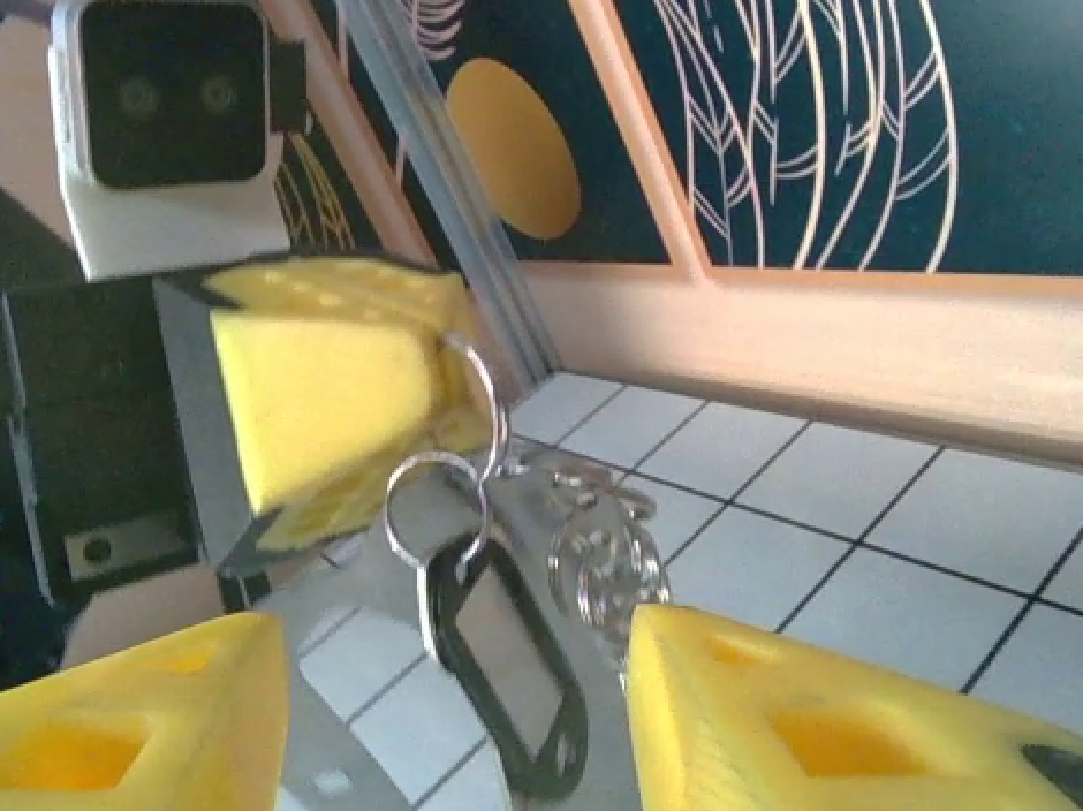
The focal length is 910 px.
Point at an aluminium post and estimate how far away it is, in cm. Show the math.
Pixel: (372, 35)
Endpoints: (367, 75), (420, 50)
Size in the image = sqrt((420 - 367)^2 + (75 - 50)^2) = 59 px
True size ≈ 5.4 cm
Depth = focal length * true size / size in the image = 910 * 5.4 / 59 = 83.3 cm
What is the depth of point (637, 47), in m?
0.643
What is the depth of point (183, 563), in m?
0.201
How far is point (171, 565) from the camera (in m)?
0.200
